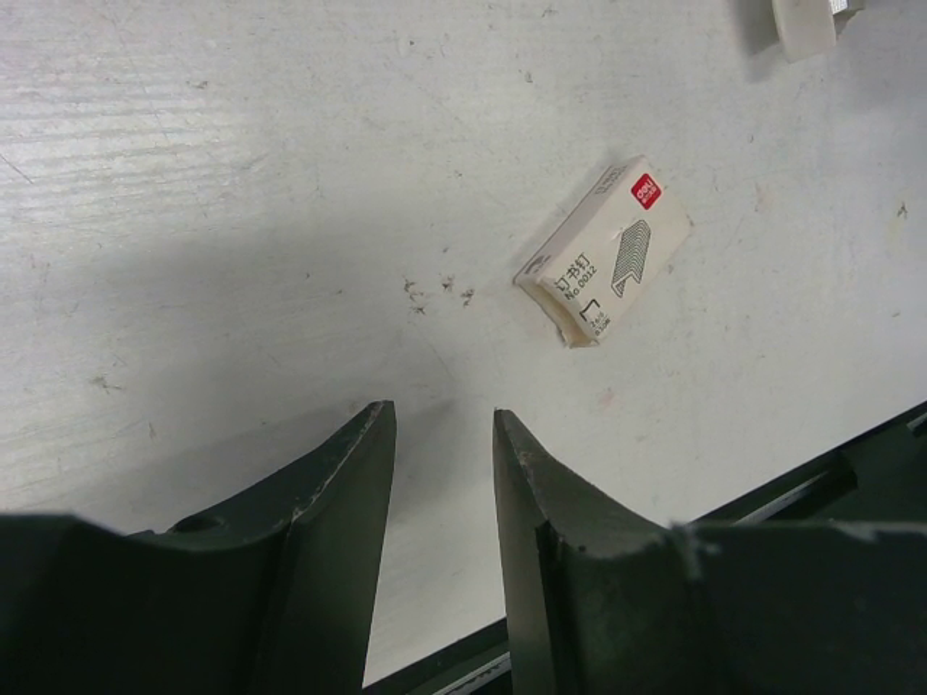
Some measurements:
need width of the small white staple box
About 31 mm

I need the length of the small white staple box.
About 52 mm

